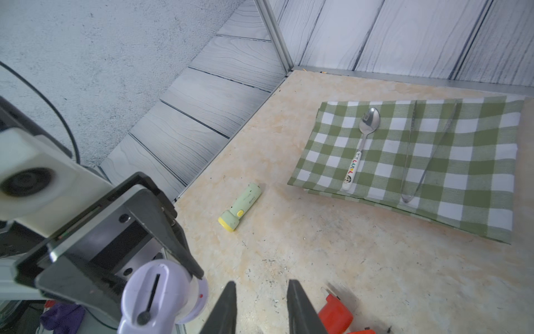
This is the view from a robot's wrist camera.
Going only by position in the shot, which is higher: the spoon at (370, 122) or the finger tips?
the spoon at (370, 122)
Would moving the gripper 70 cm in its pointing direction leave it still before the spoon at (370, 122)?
no
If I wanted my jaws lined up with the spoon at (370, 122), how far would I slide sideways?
right: 8.3 in
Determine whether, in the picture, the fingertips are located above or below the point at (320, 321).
above
